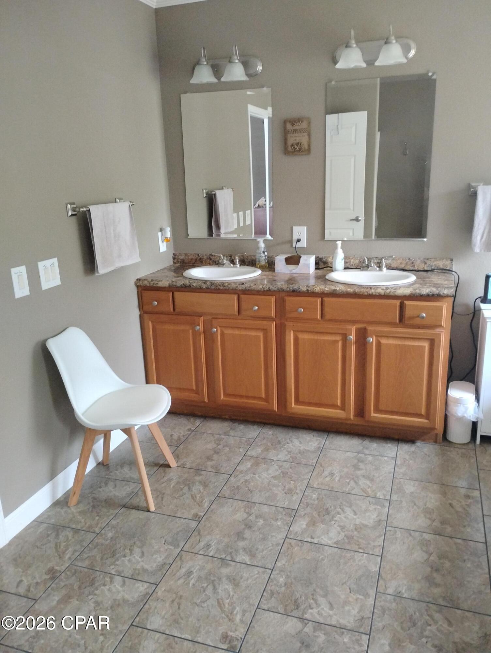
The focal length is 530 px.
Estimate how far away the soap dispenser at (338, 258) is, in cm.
330.1
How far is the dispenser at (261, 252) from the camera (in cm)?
342.5
